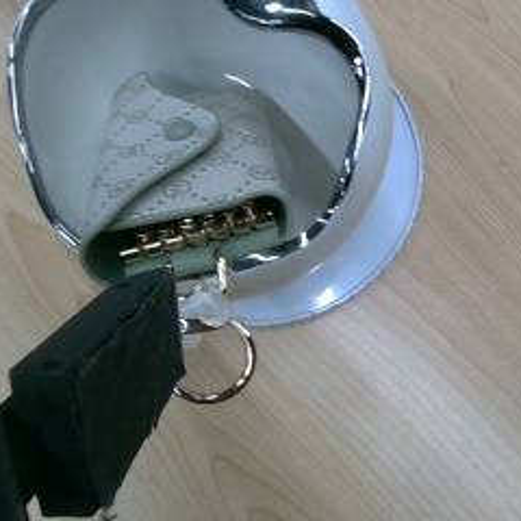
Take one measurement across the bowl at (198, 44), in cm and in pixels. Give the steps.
Physical span ≈ 17.4 cm
Edges: (24, 162), (420, 162)
Span in the image = 420 − 24 = 396 px
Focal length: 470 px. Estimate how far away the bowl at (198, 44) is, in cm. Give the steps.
Depth = focal length × physical span / span in the image = 470 × 17.4 / 396 = 20.7 cm
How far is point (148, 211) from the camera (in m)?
0.140
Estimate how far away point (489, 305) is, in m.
0.242
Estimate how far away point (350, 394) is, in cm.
22.4
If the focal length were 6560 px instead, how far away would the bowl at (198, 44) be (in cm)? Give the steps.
Depth = focal length × physical span / span in the image = 6560 × 17.4 / 396 = 288.2 cm
